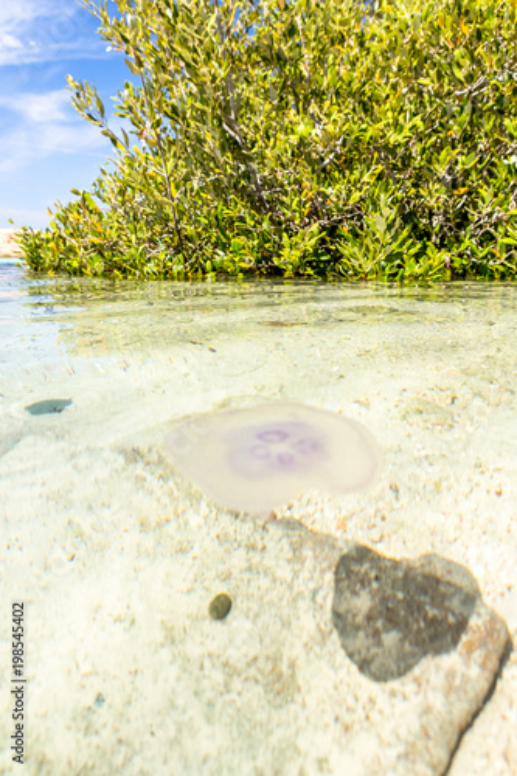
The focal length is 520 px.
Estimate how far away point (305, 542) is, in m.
0.42
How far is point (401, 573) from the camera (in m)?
0.39
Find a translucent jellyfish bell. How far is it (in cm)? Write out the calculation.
Pixel: (274, 453)
Edge pixels: (171, 455), (379, 453)
Size in the image = √((379 − 171)² + (455 − 453)²) = 208 px
True size ≈ 21.0 cm
Distance from the camera = focal length × true size ÷ size in the image = 520 × 21.0 ÷ 208 = 52.5 cm
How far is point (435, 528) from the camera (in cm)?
42.3
